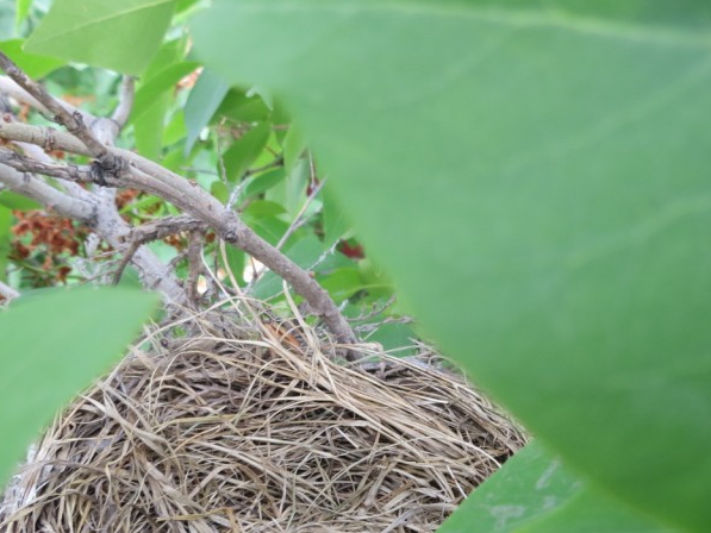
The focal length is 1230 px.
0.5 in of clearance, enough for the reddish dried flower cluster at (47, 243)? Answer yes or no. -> No.
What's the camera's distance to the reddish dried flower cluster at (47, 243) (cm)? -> 36.2 cm.
